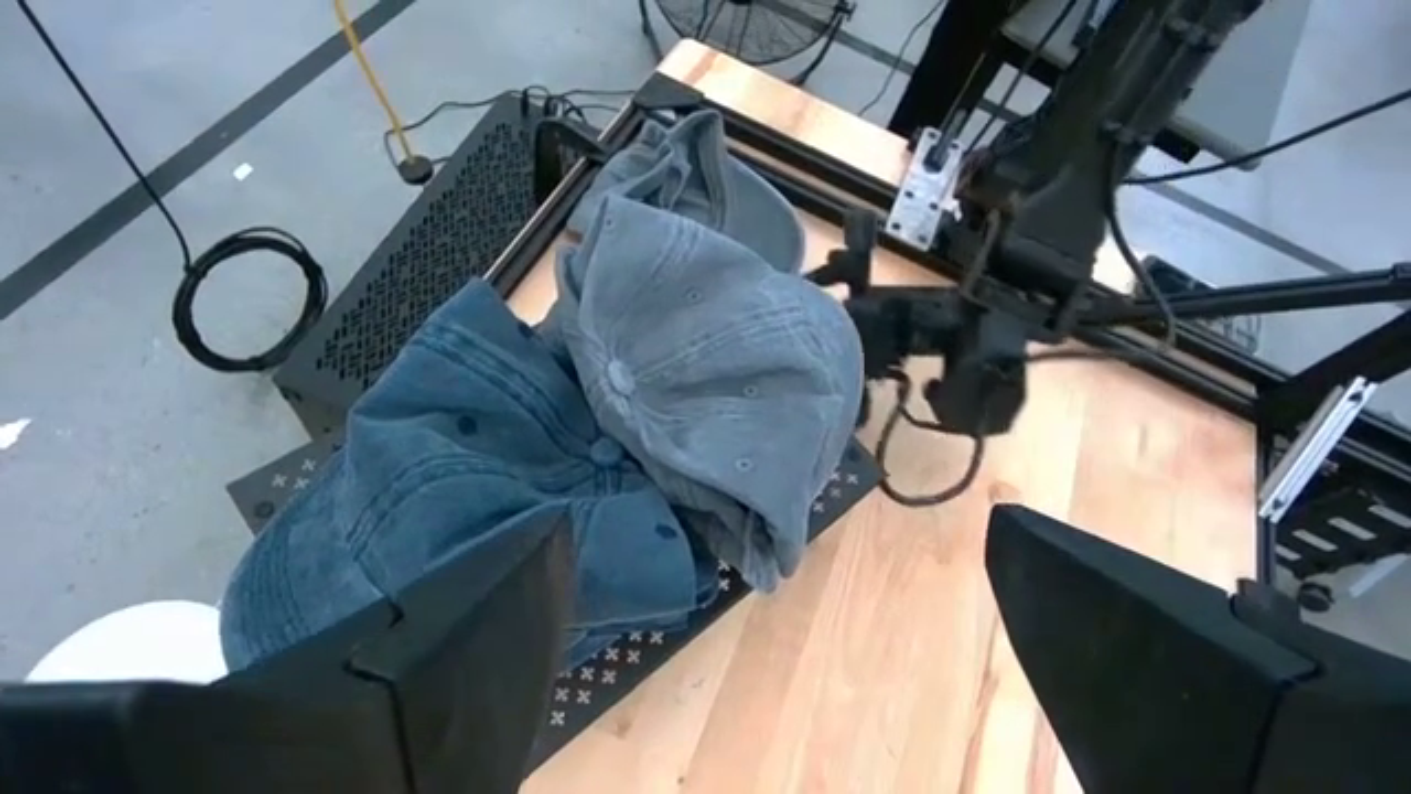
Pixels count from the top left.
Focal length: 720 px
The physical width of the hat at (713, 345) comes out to 0.168 m.
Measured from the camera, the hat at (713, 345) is 0.346 m away.
